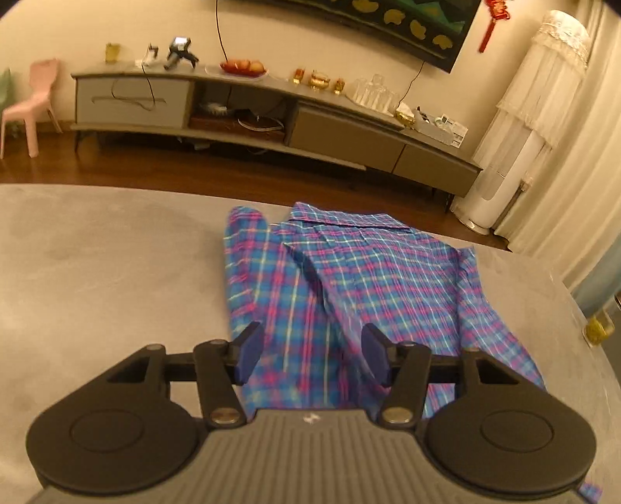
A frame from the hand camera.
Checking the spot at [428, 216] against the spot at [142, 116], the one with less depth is the spot at [142, 116].
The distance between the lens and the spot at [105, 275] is 214 millimetres.
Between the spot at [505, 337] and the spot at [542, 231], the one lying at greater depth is the spot at [542, 231].
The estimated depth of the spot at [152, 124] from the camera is 1106 millimetres.
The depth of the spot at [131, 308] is 204 millimetres.
